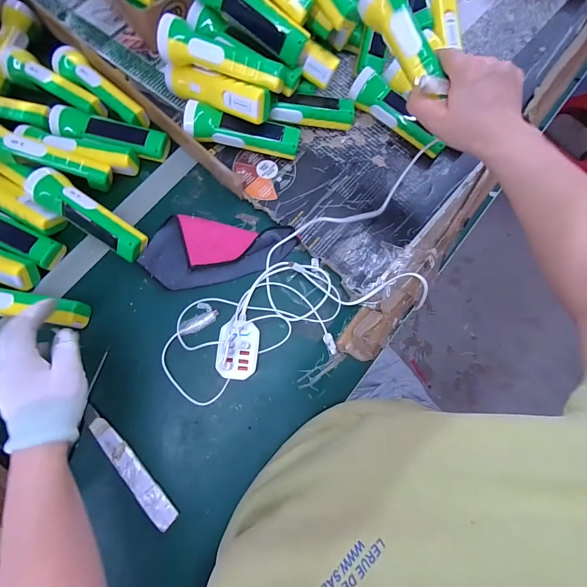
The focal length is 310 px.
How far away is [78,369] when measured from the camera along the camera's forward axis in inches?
12.04

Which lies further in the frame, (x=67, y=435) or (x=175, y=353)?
(x=175, y=353)

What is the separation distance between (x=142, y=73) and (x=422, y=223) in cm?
51.6

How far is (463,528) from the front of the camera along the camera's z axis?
189 millimetres

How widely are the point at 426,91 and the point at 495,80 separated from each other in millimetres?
63

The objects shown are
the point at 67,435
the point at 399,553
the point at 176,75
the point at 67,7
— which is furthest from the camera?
the point at 67,7

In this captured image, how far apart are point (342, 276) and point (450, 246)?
16.7 cm

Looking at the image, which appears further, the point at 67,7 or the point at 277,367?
the point at 67,7

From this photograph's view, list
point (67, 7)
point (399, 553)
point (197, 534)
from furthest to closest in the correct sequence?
point (67, 7) → point (197, 534) → point (399, 553)

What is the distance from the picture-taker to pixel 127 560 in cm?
36.4

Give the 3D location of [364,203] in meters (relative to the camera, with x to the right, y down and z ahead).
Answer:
(0.107, -0.137, 0.466)

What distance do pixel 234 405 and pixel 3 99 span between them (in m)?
0.582

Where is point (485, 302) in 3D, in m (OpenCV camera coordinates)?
(0.753, 0.031, 1.243)

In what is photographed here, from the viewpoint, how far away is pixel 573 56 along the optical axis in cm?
51.4

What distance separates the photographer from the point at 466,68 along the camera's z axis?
0.316 meters

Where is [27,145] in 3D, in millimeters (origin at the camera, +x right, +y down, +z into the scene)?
(-366, -204, 403)

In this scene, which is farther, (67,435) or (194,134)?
(194,134)

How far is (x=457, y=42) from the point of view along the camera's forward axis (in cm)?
49.6

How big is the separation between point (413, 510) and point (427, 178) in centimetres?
43.6

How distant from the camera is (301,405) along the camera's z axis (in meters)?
0.414

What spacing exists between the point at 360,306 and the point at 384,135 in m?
0.282

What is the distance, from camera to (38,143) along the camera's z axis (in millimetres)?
417

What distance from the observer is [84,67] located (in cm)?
46.9
